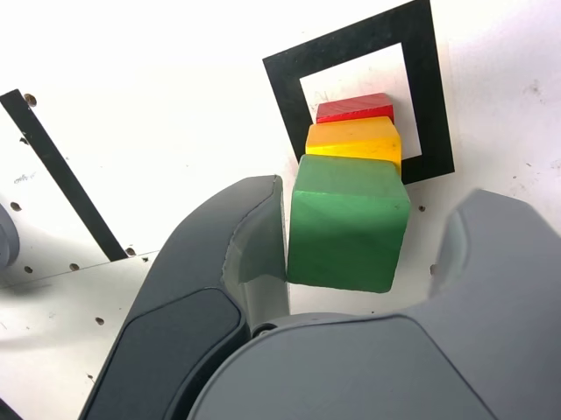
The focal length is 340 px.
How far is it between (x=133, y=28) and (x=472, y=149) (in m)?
0.225

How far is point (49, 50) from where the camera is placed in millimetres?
223

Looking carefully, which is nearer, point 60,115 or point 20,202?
point 60,115

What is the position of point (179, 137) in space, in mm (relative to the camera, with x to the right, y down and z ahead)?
(-69, -51, 239)

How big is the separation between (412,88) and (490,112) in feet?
0.162

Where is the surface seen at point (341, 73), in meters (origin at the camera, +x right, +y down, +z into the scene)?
(0.038, -0.083, 0.206)

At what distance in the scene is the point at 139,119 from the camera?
23.7 centimetres

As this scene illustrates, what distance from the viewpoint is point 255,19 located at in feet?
0.651

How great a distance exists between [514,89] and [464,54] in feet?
0.121

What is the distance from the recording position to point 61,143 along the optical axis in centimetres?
25.4

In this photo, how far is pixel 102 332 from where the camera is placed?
1.148 ft

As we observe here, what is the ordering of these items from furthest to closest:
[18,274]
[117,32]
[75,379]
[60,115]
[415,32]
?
[75,379] > [18,274] > [60,115] > [117,32] > [415,32]

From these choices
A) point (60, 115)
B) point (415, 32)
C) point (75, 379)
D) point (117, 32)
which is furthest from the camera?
point (75, 379)

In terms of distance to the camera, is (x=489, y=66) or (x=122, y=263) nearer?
(x=489, y=66)

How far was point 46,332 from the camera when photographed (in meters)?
0.364

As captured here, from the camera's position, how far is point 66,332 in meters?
0.360

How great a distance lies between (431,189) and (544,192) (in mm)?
71

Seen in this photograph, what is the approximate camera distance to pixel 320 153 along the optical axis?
150 millimetres

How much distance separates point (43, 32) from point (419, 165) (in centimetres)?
25.9

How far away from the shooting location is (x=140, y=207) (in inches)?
10.67

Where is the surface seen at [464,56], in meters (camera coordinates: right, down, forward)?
(0.106, -0.088, 0.193)

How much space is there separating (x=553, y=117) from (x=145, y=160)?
0.871 ft
